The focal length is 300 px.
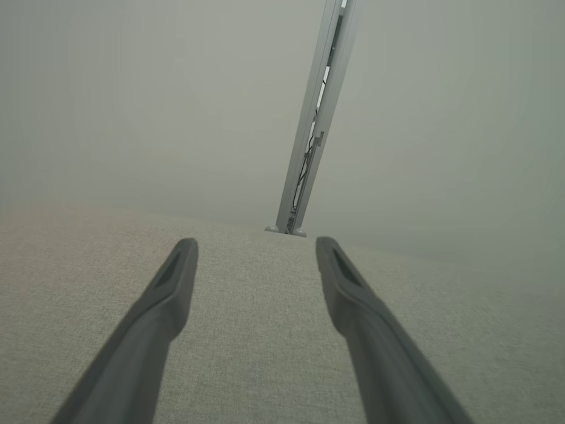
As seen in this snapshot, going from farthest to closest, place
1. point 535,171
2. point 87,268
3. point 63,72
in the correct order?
point 535,171 → point 63,72 → point 87,268

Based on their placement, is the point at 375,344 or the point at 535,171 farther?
the point at 535,171

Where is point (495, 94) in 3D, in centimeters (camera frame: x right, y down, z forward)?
(46.5, -25.8, 66.6)

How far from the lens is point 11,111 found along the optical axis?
624 millimetres

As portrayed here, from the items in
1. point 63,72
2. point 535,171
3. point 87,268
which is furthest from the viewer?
point 535,171

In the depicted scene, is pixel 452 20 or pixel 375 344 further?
pixel 452 20

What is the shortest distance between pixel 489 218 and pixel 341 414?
0.762 metres

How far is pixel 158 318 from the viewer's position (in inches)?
2.84

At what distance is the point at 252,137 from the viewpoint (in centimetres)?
68.1

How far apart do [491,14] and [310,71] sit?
1.247 feet

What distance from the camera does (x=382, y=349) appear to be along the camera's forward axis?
0.217ft

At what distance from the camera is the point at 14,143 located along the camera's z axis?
0.657 meters

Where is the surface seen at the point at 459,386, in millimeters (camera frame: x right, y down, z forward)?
(148, 146, 258)

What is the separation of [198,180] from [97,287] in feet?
1.532

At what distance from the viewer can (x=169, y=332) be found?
7.8cm

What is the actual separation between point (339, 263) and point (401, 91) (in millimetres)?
678

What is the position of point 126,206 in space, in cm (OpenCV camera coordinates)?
(-39.7, -1.4, 73.2)

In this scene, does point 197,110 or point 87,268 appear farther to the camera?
point 197,110

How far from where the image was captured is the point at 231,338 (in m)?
0.254

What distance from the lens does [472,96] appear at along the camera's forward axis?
0.668 m

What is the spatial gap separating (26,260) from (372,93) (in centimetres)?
67.1

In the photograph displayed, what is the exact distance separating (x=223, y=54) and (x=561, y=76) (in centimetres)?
73.0

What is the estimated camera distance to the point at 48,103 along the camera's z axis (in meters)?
0.625
